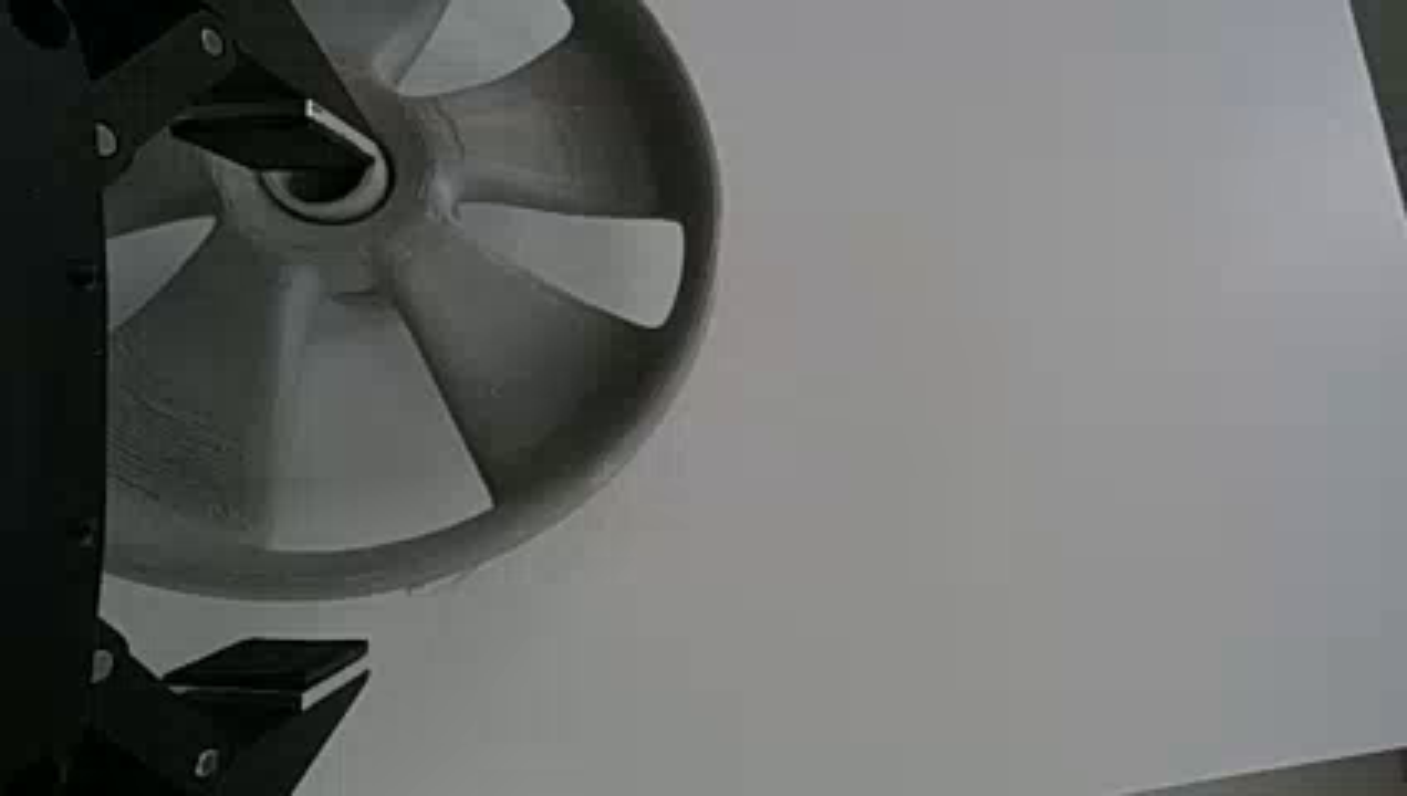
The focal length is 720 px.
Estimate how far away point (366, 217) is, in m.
0.244
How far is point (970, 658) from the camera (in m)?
0.353
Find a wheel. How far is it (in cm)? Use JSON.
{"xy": [572, 140], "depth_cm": 29.2}
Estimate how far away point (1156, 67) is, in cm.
43.1
